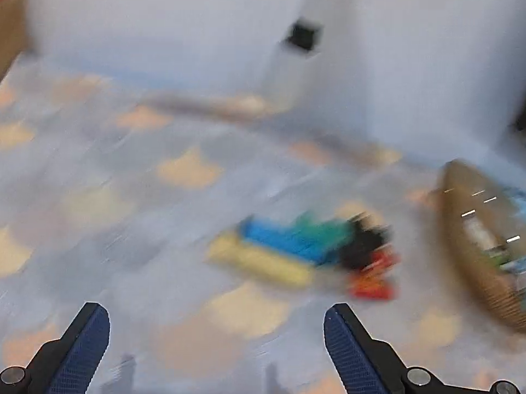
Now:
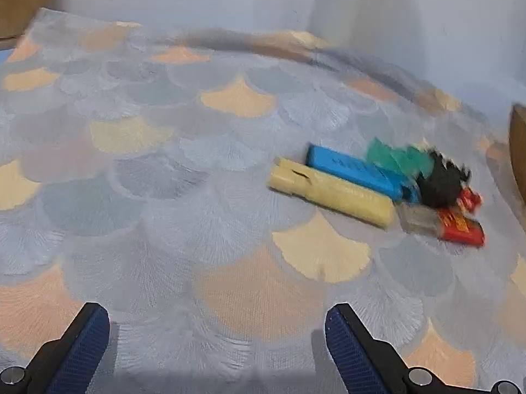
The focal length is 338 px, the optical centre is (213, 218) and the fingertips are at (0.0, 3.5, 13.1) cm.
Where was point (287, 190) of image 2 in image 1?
[226, 259]
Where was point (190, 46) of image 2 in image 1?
[153, 107]
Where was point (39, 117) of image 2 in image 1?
[21, 179]
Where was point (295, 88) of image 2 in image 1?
[241, 157]
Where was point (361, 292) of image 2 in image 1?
[276, 345]
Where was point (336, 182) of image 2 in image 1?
[267, 250]
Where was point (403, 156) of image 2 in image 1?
[324, 229]
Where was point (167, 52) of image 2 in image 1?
[132, 113]
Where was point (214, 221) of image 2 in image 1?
[166, 288]
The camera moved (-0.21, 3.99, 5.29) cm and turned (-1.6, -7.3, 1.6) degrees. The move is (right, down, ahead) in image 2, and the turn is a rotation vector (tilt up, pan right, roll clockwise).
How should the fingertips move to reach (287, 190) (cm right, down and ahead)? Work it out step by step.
In image 1: (226, 259)
Lens distortion: small
Without the rotation = (226, 259) rotated by (1.6, 7.3, -1.6) degrees = (270, 249)
Shift in y = 249 - 190 = 59 px
Pixels from centre = 249 - 218 = 31 px
Depth = (focal length · move down - pixels from centre · move ahead) / shift = (338 · 3.99 - 31 · 5.29) / 59 = (1348.62 - 163.99) / 59 = 1184.63 / 59 = 20.1 cm
Right of the camera = (x - centre x) · depth / focal length = (287 - 213) · 20.1 / 338 = 4.4 cm
Down from the camera = (y - centre y) · depth / focal length = (190 - 218) · 20.1 / 338 = -1.7 cm
From the fingertips = (right, down, depth) - fingertips = (4.4, -1.7, 20.1) - (0.0, 3.5, 13.1) = (4.4, -5.2, 7.0) cm
Between the fingers? no
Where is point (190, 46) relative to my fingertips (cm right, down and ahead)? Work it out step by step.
In image 1: (153, 107)
Lens distortion: too large to triangulate
Depth ≈ 30.1 cm
Right of the camera ≈ -2.3 cm
Down from the camera ≈ -16.9 cm
From the fingertips = (right, down, depth) - fingertips = (-2.3, -16.9, 30.1) - (0.0, 3.5, 13.1) = (-2.3, -20.4, 17.0) cm
Between the fingers? no
